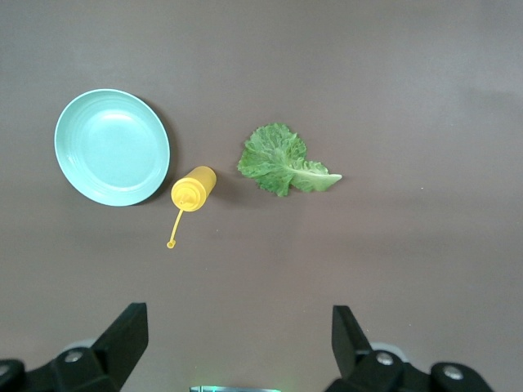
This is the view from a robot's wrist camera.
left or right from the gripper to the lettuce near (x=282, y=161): Right
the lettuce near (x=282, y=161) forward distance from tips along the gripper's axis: 15 inches
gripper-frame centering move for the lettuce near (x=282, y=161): Right 2 inches, up 3 inches
